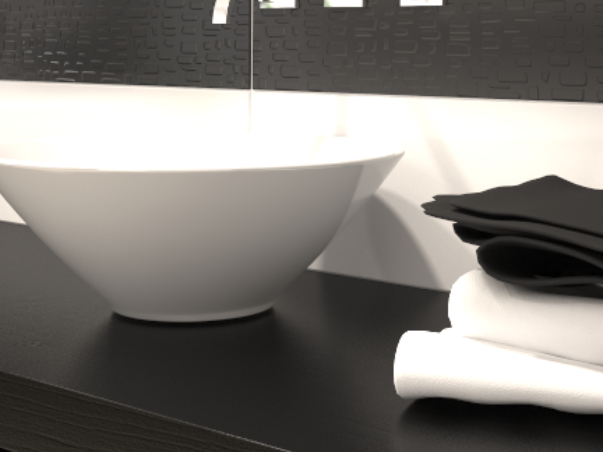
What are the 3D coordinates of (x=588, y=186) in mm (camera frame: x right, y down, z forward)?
(378, -51, 1608)

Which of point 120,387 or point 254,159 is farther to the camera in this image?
point 254,159

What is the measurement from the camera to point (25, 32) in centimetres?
243

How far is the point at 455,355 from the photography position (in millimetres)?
1194

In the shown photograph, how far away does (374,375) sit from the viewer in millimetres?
1336

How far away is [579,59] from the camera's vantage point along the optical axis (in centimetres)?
159

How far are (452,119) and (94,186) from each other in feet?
1.85

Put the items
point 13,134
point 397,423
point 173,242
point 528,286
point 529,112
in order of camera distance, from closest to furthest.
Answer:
point 397,423 → point 528,286 → point 173,242 → point 529,112 → point 13,134

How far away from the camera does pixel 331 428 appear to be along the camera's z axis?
1156 millimetres

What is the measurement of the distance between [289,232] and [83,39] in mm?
964

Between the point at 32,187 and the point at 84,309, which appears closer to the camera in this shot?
the point at 32,187

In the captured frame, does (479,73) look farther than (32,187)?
Yes

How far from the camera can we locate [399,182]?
183cm

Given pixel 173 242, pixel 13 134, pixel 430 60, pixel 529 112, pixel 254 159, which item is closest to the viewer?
pixel 173 242

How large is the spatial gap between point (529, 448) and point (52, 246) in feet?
2.37

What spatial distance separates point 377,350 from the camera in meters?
1.45

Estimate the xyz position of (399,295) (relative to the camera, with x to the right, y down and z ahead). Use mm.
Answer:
(140, 98, 1767)

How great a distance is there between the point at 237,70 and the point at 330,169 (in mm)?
634

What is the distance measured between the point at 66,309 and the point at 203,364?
37 cm

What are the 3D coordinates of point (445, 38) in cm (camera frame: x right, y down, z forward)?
(21, -27, 174)

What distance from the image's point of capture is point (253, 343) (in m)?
1.49

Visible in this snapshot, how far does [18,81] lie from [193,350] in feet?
3.86

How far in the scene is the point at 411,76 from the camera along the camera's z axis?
1.79 metres
